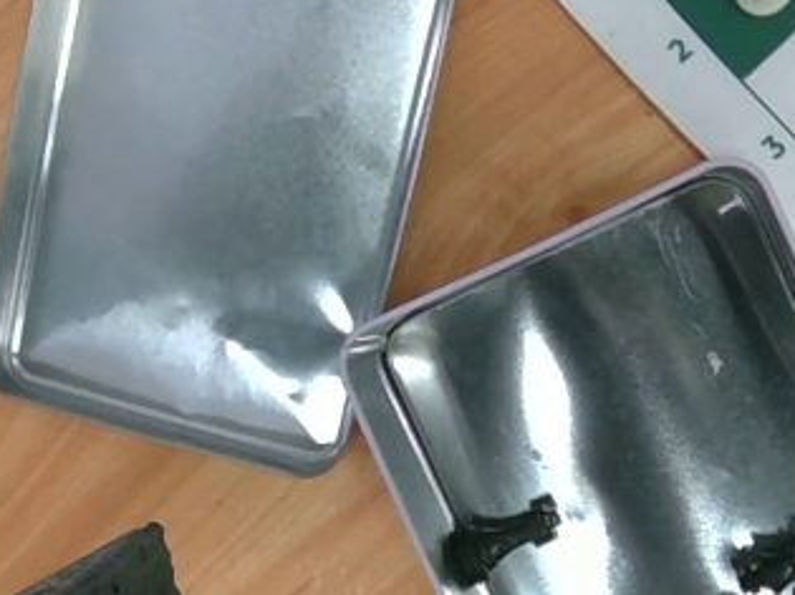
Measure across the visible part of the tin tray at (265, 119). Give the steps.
Real span: about 12.1 cm
Opposite edges: (20, 73), (417, 149)
Apparent span = sqrt((417 - 20)^2 + (149 - 73)^2) = 404 px
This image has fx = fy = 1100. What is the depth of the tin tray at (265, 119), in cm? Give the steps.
Depth = focal length * real span / apparent span = 1100 * 12.1 / 404 = 32.9 cm
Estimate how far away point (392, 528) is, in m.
0.330
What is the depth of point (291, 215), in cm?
32.0
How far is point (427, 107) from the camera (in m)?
0.308
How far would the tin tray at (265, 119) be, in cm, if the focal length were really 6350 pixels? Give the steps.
Depth = focal length * real span / apparent span = 6350 * 12.1 / 404 = 190.2 cm
